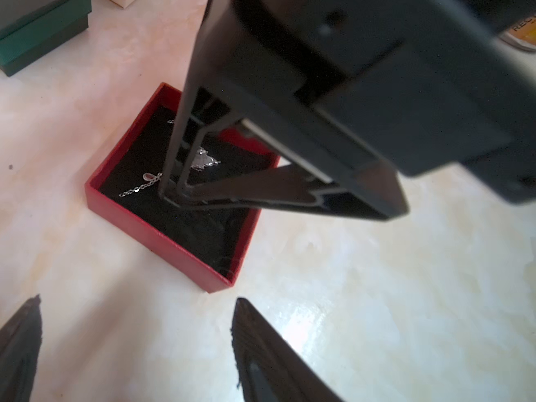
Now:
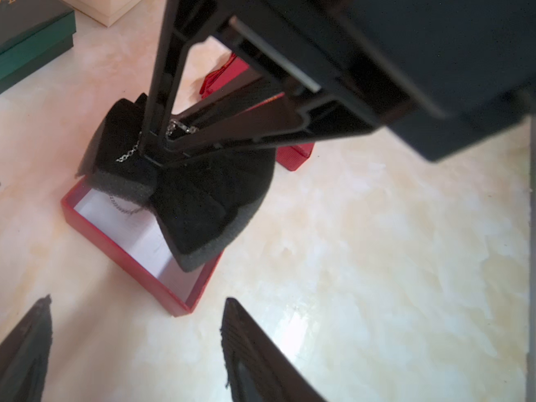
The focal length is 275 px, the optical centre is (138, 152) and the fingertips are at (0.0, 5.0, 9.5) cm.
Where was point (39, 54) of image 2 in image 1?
[53, 34]
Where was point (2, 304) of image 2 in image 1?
[12, 290]
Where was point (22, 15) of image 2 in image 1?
out of view
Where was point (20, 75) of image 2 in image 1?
[33, 55]
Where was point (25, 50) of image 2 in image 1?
[38, 29]
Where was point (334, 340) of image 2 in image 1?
[362, 341]
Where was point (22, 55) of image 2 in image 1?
[35, 34]
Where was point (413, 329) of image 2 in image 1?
[449, 334]
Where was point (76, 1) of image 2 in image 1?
out of view
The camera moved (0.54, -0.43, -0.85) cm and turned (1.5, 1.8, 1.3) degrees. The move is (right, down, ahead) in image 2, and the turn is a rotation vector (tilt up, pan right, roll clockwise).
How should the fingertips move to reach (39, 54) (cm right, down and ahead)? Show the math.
Same point in image 1: (53, 34)
Lens distortion: small, but non-square pixels can throw off triangulation
Depth ≈ 21.4 cm
Right of the camera ≈ -7.8 cm
Down from the camera ≈ -7.2 cm
From the fingertips = (right, down, depth) - fingertips = (-7.8, -7.2, 21.4) - (0.0, 5.0, 9.5) = (-7.8, -12.2, 11.9) cm
Would closing now pinch that exact spot? no
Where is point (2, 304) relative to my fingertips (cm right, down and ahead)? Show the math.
Same point in image 1: (12, 290)
Lens distortion: small
With the camera's turn undone = (12, 290) rotated by (-1.5, -1.8, -1.3) degrees = (3, 304)
Parallax in x = 3 - 2 = 1 px, too small to triangulate
Depth ≈ 14.4 cm
Right of the camera ≈ -7.2 cm
Down from the camera ≈ 7.4 cm
From the fingertips = (right, down, depth) - fingertips = (-7.2, 7.4, 14.4) - (0.0, 5.0, 9.5) = (-7.2, 2.4, 4.9) cm
Would closing now pinch that exact spot? no
